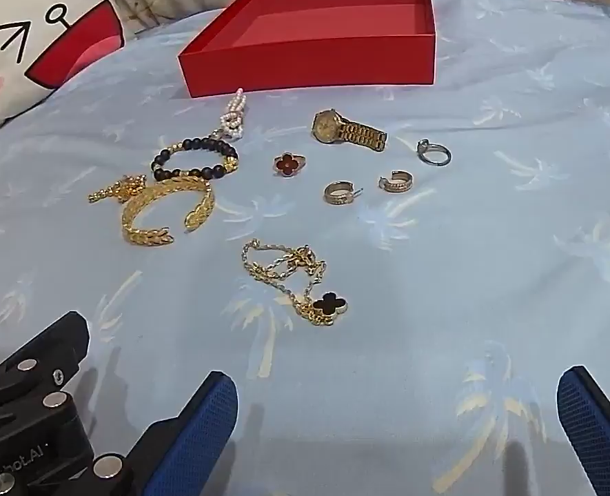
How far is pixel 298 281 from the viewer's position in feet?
0.639

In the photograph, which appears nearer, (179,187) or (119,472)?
(119,472)

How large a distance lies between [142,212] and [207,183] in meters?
0.046

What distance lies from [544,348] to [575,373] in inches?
2.34

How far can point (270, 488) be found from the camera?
12.6cm

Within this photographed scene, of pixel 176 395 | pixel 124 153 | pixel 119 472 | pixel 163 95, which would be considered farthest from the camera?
pixel 163 95

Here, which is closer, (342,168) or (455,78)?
(342,168)

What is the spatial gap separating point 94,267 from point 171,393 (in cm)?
10.7

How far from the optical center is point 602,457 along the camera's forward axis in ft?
0.226

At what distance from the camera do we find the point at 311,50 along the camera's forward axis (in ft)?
1.141

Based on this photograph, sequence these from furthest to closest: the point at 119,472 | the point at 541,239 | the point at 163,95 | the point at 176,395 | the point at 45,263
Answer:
the point at 163,95, the point at 45,263, the point at 541,239, the point at 176,395, the point at 119,472

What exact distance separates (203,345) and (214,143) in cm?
17.7

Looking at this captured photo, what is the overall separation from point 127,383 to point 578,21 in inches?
23.22

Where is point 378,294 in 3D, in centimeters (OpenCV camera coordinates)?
(3.1, 2.0, 18.1)

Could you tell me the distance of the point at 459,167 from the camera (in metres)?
0.246

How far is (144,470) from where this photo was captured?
73 mm

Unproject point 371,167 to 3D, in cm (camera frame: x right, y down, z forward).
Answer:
(4.0, -4.9, 25.8)

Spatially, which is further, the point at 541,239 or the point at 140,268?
the point at 140,268

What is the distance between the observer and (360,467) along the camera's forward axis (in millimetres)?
127

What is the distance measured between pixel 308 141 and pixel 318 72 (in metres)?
0.108

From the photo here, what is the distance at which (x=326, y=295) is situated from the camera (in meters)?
0.185

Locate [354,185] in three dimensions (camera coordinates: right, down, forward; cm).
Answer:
(2.9, -3.7, 24.7)

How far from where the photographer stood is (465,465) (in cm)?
11.9
